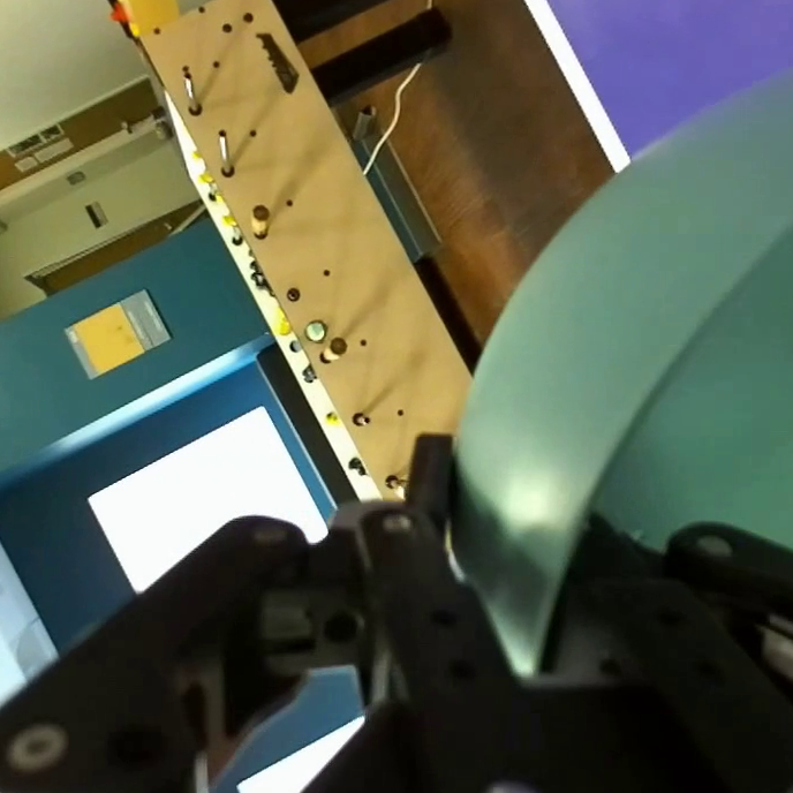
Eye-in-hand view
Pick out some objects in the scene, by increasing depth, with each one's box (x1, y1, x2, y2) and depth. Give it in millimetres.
yellow sticker sign: [66, 292, 169, 378], 3706 mm
white monitor screen: [89, 407, 327, 591], 4272 mm

